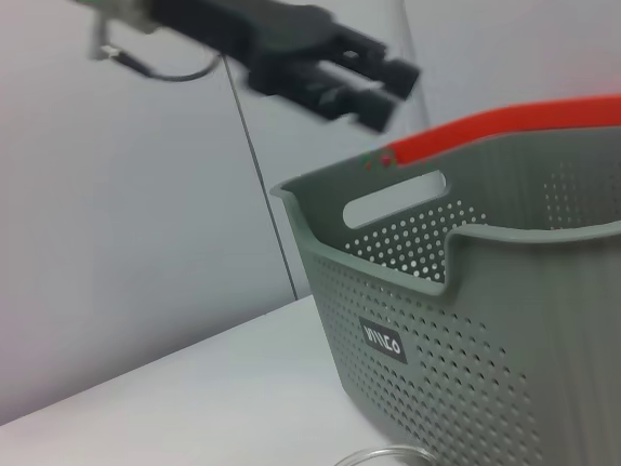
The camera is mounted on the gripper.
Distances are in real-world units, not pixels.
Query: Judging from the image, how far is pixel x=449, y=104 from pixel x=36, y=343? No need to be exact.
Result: It comes to 22 in.
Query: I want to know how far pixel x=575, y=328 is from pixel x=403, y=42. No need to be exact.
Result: About 26 in.
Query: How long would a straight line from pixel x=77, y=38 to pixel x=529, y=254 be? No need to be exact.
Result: About 24 in apart.
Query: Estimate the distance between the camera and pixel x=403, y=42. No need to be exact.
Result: The camera is 34 in from pixel x=403, y=42.
